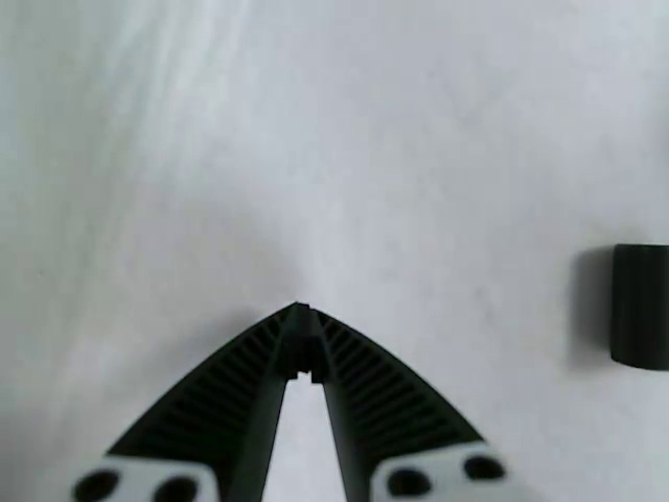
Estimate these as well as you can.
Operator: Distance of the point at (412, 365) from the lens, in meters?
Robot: 0.144 meters
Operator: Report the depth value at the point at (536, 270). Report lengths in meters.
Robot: 0.144 meters
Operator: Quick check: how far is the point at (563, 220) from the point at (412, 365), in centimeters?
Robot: 6.4 centimeters
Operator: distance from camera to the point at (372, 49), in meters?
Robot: 0.142 meters
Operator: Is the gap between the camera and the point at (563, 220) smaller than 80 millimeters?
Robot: Nope
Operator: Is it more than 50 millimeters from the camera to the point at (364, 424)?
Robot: Yep
